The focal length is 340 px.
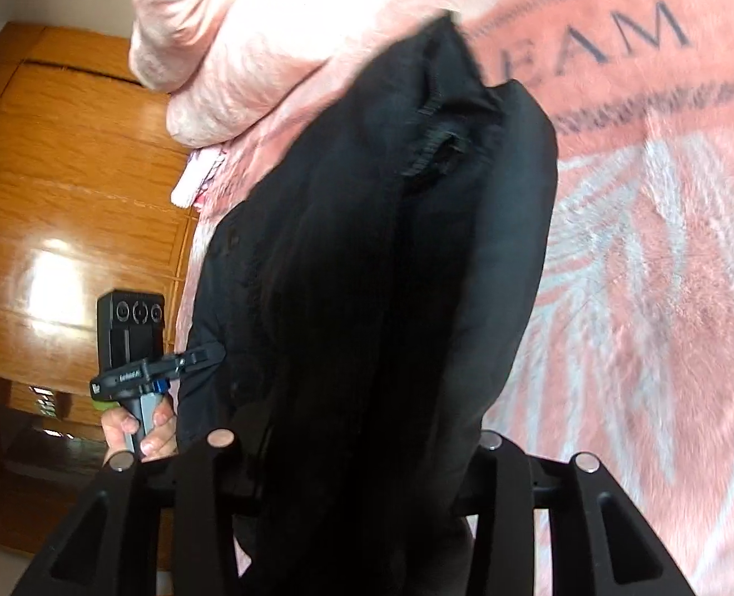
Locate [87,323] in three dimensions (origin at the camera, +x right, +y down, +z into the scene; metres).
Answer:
(-1.594, 0.156, 1.455)

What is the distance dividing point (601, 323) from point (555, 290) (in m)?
0.026

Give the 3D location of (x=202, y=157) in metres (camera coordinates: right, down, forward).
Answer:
(-0.433, -0.372, 0.772)

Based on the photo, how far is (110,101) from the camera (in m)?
1.437

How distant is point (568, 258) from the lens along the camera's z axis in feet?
0.415

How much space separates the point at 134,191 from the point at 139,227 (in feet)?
0.761

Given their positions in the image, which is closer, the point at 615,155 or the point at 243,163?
the point at 615,155

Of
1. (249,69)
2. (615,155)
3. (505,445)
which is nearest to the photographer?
(505,445)

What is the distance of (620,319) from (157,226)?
2.170 m

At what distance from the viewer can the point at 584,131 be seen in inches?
4.79

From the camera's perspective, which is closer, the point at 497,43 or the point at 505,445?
the point at 505,445

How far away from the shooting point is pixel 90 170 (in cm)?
142.7

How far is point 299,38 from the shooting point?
342 mm

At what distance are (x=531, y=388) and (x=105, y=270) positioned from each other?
212.1cm

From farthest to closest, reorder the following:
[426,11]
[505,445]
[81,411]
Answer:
1. [81,411]
2. [426,11]
3. [505,445]

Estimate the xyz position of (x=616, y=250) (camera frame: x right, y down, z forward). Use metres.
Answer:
(0.100, -0.018, 0.108)

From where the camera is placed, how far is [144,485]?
0.208 feet

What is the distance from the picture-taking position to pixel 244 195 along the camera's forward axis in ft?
1.702

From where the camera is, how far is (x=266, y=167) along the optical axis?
1.508 feet

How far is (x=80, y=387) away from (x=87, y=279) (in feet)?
2.088

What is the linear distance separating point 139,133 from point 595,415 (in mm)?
2395

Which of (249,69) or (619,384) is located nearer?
(619,384)

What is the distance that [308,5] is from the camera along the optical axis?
0.327 meters
